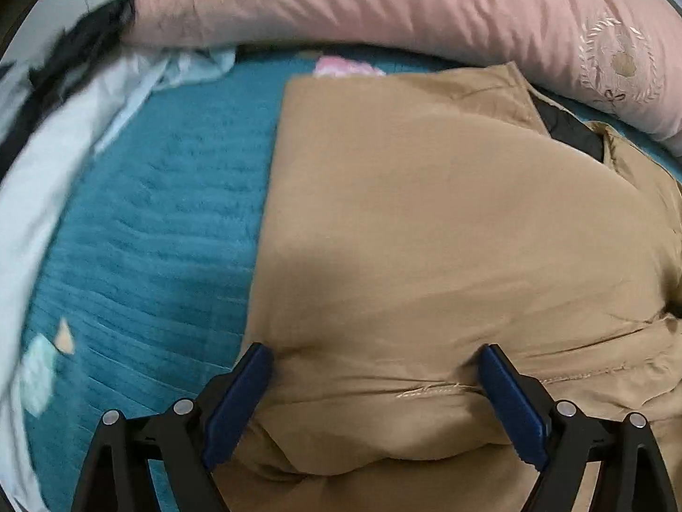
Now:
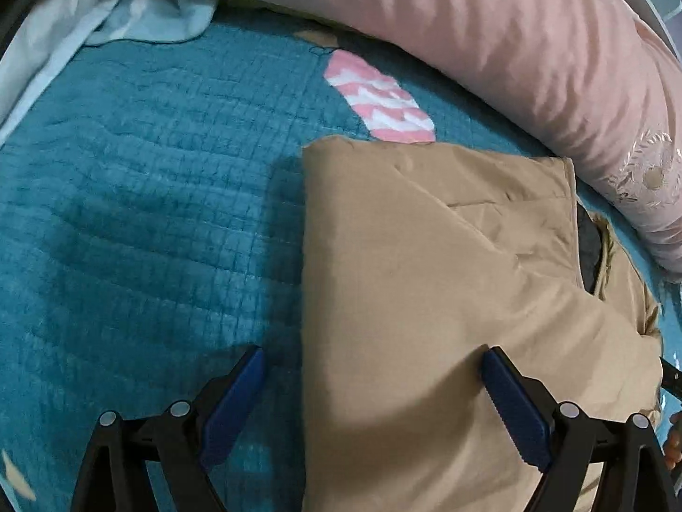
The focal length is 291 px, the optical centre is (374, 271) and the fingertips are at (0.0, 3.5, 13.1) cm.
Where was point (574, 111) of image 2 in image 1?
[497, 29]
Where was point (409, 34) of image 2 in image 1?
[356, 28]
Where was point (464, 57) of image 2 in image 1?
[397, 28]
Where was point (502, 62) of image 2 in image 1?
[420, 19]
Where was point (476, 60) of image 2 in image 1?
[405, 27]
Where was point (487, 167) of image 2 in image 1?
[425, 81]
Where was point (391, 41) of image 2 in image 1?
[356, 40]
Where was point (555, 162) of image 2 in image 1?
[497, 67]
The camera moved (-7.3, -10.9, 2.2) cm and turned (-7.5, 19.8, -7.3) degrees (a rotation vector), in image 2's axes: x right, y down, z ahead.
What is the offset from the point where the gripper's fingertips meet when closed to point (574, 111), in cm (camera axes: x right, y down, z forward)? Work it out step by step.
In image 1: (497, 29)
Lens distortion: large, but it has little effect on this depth
Corrected for the turn = (497, 29) rotated by (7.5, -19.8, 7.3) degrees = (429, -1)
Shift in x = 429 - 574 = -145 px
Pixels from centre = 429 - 374 = 55 px
Depth = (focal length * move right - pixels from centre * move ahead) / shift = (291 * (-7.3) - 55 * 2.2) / (-145) = (-2124.3 - 121) / (-145) = -2245.3 / (-145) = 15.5 cm
Right of the camera ≈ 15.1 cm
Down from the camera ≈ -12.2 cm
From the fingertips = (right, down, depth) - fingertips = (15.1, -12.2, 15.5) - (0.0, 3.5, 13.1) = (15.1, -15.7, 2.4) cm
Is that point where the fingertips would close? no
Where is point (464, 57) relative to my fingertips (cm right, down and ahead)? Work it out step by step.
In image 1: (397, 28)
Lens distortion: large, but it has little effect on this depth
Corrected for the turn = (397, 28) rotated by (7.5, -19.8, 7.3) degrees = (330, -50)
Shift in x = 330 - 464 = -134 px
Pixels from centre = 330 - 374 = -44 px
Depth = (focal length * move right - pixels from centre * move ahead) / shift = (291 * (-7.3) - (-44) * 2.2) / (-134) = (-2124.3 - (-96.8)) / (-134) = -2027.5 / (-134) = 15.1 cm
Right of the camera ≈ 6.1 cm
Down from the camera ≈ -14.6 cm
From the fingertips = (right, down, depth) - fingertips = (6.1, -14.6, 15.1) - (0.0, 3.5, 13.1) = (6.1, -18.1, 2.0) cm
Is that point where the fingertips would close? no
